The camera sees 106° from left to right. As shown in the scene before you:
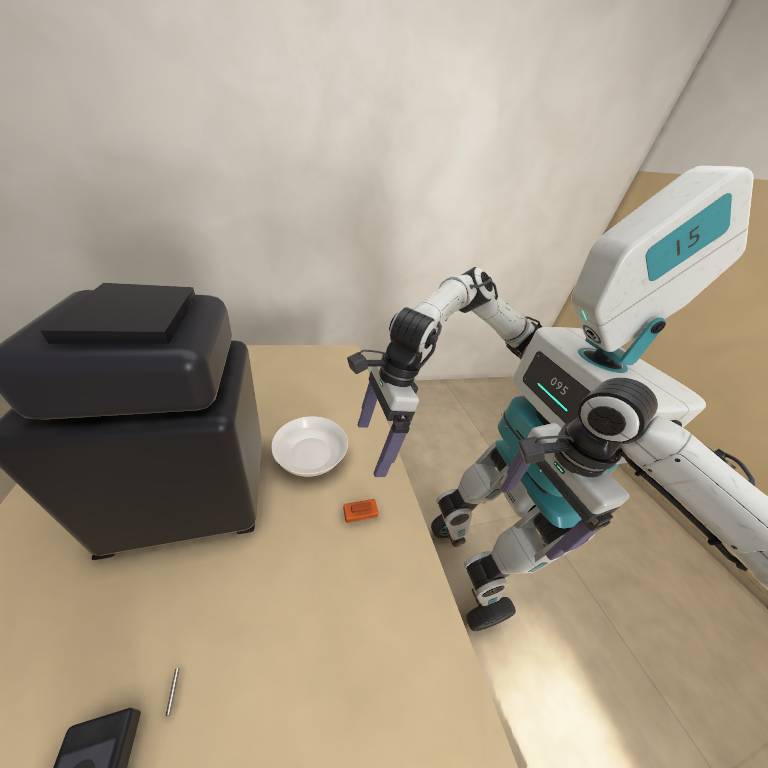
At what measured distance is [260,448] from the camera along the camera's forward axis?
2.807 feet

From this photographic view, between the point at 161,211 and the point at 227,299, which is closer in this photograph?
the point at 161,211

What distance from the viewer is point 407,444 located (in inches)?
80.58

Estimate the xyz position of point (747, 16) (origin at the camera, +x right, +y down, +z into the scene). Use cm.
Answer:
(190.9, -193.0, 150.9)

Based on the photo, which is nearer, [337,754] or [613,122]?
[337,754]

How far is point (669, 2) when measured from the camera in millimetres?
1494

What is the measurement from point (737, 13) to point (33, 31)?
3307 mm

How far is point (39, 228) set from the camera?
140.0 cm

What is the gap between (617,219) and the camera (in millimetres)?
2142

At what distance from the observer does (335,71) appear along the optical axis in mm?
1335

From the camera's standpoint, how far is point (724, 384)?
1.65 meters

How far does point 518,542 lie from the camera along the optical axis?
929 mm

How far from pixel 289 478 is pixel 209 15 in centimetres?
182.9

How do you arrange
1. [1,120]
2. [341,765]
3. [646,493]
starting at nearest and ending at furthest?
[341,765]
[1,120]
[646,493]

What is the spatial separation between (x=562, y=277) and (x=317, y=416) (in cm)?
241.8

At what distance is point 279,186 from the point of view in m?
1.54

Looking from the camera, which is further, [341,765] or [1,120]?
[1,120]

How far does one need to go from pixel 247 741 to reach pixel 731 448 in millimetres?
2492

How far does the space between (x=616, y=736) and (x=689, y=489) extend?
153.6 cm

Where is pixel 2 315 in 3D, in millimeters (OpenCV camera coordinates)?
(-2089, -375, 1573)

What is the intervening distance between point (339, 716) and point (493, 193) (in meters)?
2.38

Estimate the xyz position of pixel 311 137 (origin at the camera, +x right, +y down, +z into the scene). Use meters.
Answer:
(-0.367, -1.248, 1.455)

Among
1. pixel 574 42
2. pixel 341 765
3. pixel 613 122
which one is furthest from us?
pixel 613 122
